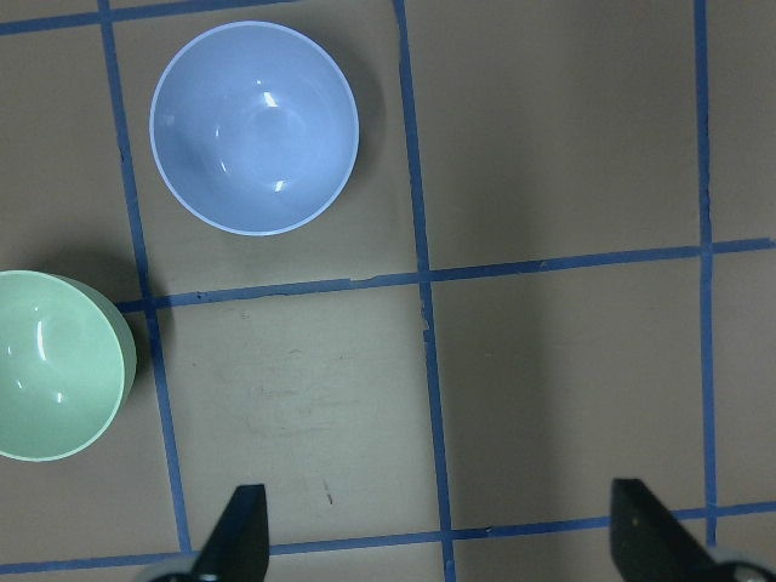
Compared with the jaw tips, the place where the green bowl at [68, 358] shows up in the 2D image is higher.
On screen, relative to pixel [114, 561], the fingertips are higher.
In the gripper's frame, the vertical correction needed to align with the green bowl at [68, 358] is 4 cm down.
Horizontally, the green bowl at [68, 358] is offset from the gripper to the left.
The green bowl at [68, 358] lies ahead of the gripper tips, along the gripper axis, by 33 cm.
